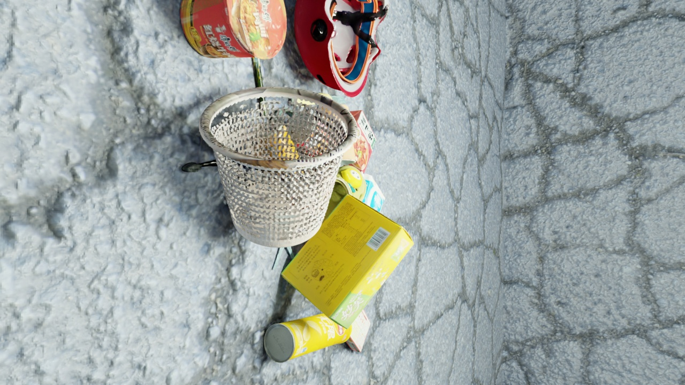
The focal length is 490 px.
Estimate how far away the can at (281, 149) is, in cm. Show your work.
Edge pixels: (278, 125), (278, 169)
Actual span across the line of sight ~ 8.1 cm
Span in pixels = 169 - 125 = 44 px
Distance from the camera = focal length * actual span / span in pixels = 490 * 8.1 / 44 = 90.2 cm
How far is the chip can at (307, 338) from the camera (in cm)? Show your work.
Edge pixels: (267, 354), (350, 327)
Actual span across the line of sight ~ 17.3 cm
Span in pixels = sqrt((350 - 267)**2 + (354 - 327)**2) = 87 px
Distance from the camera = focal length * actual span / span in pixels = 490 * 17.3 / 87 = 97.4 cm
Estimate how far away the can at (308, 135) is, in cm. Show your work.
Edge pixels: (289, 136), (336, 136)
Actual span across the line of sight ~ 8.9 cm
Span in pixels = 336 - 289 = 47 px
Distance from the camera = focal length * actual span / span in pixels = 490 * 8.9 / 47 = 92.8 cm
